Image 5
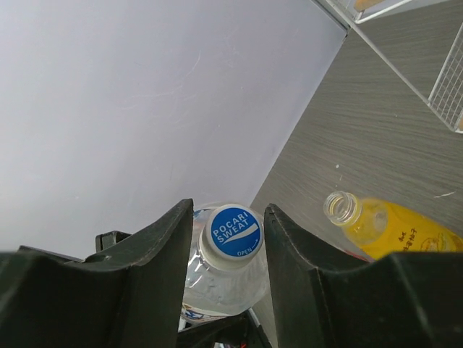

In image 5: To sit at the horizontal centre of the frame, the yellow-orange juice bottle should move left.
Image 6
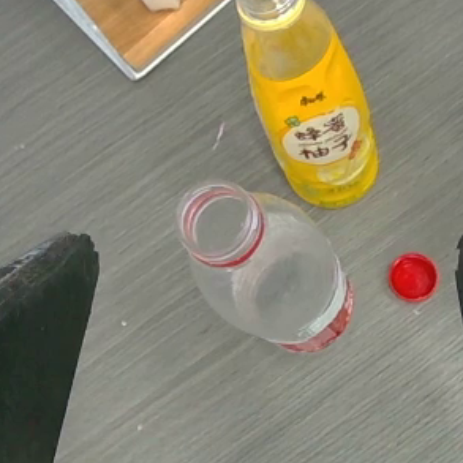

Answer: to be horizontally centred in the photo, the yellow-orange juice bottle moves left.
